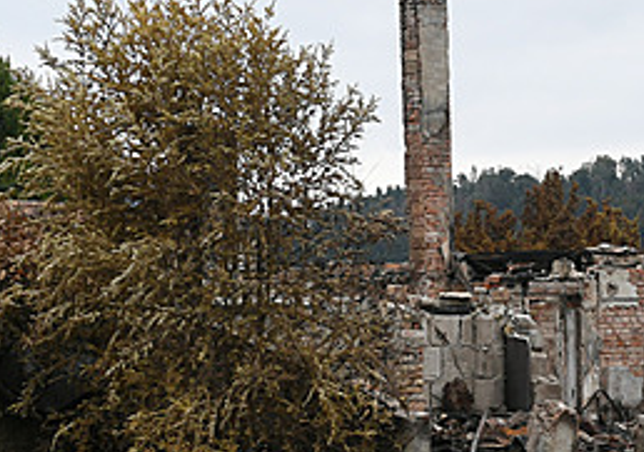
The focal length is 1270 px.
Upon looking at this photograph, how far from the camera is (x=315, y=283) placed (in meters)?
11.5

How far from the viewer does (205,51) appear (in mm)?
11285

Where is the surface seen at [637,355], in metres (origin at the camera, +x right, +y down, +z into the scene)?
(4.68, 1.93, 18.75)

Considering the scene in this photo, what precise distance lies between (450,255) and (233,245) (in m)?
9.37

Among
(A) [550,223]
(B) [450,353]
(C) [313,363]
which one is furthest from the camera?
(A) [550,223]

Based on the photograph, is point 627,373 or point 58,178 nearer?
point 58,178

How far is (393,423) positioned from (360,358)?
0.83 meters

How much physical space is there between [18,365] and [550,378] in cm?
890

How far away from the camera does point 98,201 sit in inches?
458

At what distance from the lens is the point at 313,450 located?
1146 cm

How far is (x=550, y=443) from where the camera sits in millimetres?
11930

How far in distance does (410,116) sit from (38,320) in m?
9.48

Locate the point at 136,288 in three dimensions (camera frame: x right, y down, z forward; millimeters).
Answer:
(-1610, 542, 10962)

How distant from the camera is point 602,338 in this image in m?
18.9

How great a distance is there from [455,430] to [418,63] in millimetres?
7109

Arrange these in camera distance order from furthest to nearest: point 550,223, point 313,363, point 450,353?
point 550,223 > point 450,353 > point 313,363

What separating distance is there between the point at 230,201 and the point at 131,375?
1.77 meters

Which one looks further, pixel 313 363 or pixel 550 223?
pixel 550 223

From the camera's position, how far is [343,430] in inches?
440

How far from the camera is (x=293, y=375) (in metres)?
11.2

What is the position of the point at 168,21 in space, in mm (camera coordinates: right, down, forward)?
(-1373, -1826, 11455)

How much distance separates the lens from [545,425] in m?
12.1

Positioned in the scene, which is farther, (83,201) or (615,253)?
(615,253)
